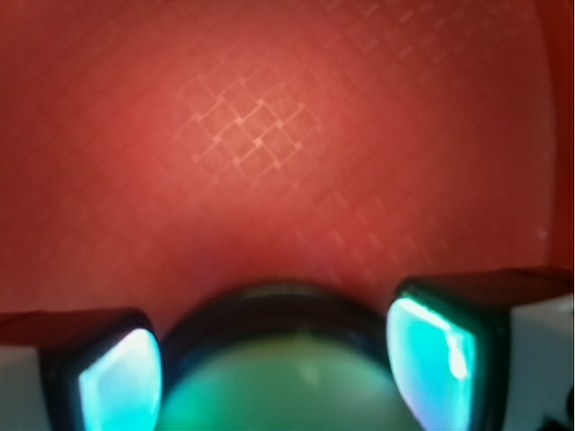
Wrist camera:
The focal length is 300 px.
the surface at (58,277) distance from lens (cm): 9.5
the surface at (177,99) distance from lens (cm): 10.0
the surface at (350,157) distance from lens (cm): 10.1
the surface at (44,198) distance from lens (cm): 9.4
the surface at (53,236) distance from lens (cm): 9.5
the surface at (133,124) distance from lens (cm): 9.8
